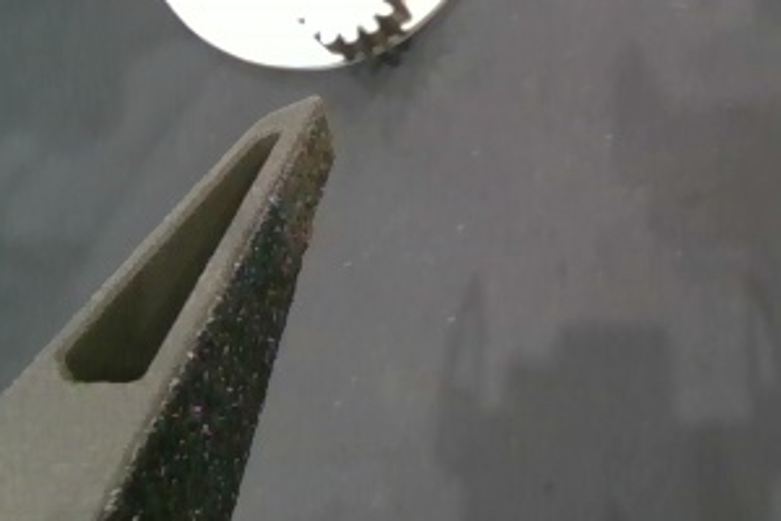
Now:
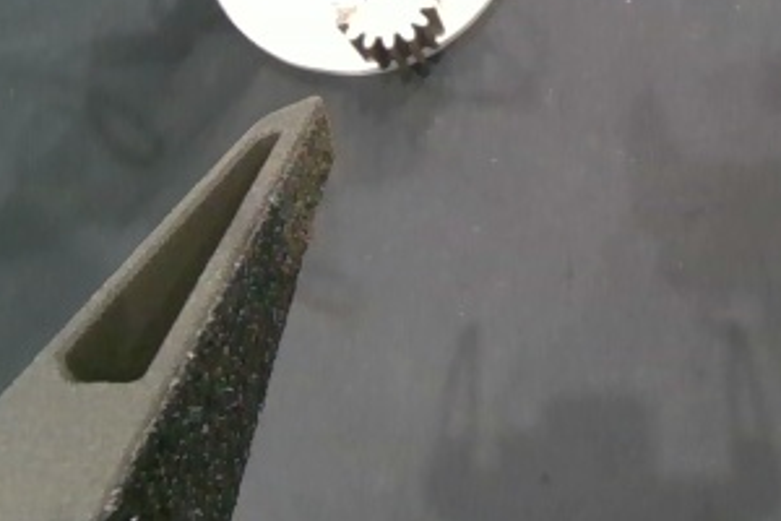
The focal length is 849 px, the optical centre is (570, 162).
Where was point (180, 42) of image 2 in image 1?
[129, 45]
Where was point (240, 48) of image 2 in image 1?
[194, 48]
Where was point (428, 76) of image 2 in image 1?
[398, 66]
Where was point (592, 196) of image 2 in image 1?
[581, 185]
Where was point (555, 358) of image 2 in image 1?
[552, 359]
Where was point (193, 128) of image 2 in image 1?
[153, 136]
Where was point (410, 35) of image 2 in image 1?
[373, 27]
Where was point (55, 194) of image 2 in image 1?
[13, 215]
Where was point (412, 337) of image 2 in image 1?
[401, 346]
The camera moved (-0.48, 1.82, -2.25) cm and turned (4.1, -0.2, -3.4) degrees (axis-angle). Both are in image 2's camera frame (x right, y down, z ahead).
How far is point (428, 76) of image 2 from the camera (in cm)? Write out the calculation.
Match in image 1: (398, 66)
Lens distortion: small
With the camera's turn undone = (398, 66) rotated by (-4.1, 0.2, 3.4) degrees = (406, 117)
Shift in y = 117 − 76 = 41 px
Pixels from centre = 117 − 162 = -45 px
Depth = (focal length × move down − pixels from centre × move ahead) ÷ shift = (849 × 1.82 − (-45) × (-2.25)) ÷ 41 = (1545.18 − 101.25) ÷ 41 = 1443.93 ÷ 41 = 35.2 cm
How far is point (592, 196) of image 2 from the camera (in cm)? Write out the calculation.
Match in image 1: (581, 185)
Lens distortion: small
With the camera's turn undone = (581, 185) rotated by (-4.1, 0.2, 3.4) degrees = (581, 247)
Shift in y = 247 − 196 = 51 px
Pixels from centre = 247 − 162 = 85 px
Depth = (focal length × move down − pixels from centre × move ahead) ÷ shift = (849 × 1.82 − 85 × (-2.25)) ÷ 51 = (1545.18 − (-191.25)) ÷ 51 = 1736.43 ÷ 51 = 34.0 cm
